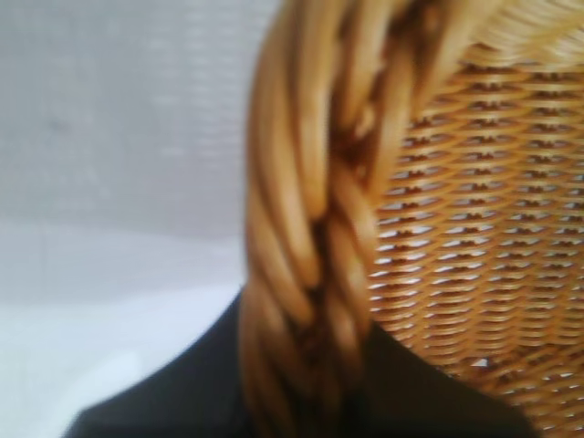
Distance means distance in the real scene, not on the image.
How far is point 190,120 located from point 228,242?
0.201 feet

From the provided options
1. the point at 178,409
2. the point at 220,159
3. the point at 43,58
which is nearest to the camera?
the point at 178,409

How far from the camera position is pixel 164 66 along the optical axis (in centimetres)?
19.0

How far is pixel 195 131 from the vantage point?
203 millimetres

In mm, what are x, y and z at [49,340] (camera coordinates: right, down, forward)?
(-116, 63, 222)

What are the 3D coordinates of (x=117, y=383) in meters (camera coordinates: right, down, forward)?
(-0.091, 0.090, 0.241)

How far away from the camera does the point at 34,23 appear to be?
0.173 m

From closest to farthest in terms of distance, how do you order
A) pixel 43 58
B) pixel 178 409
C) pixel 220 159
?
pixel 178 409 → pixel 43 58 → pixel 220 159

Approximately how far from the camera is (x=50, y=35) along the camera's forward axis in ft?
0.576

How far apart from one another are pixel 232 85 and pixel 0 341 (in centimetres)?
15.6

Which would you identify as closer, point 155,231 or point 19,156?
point 19,156

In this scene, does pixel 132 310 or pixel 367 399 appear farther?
pixel 132 310

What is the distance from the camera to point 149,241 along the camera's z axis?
0.216 m

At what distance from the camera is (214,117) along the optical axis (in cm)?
20.3

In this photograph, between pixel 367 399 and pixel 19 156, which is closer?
pixel 367 399

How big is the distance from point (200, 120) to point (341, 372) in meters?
0.151

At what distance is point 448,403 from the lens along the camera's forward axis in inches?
2.36

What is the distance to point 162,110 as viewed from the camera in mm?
196

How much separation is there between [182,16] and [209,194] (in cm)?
7.5

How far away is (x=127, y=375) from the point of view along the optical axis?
24.0cm

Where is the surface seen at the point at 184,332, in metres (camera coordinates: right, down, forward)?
(-0.057, 0.064, 0.240)

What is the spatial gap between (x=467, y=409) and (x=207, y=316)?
19.6 cm

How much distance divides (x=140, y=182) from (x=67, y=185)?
0.094ft
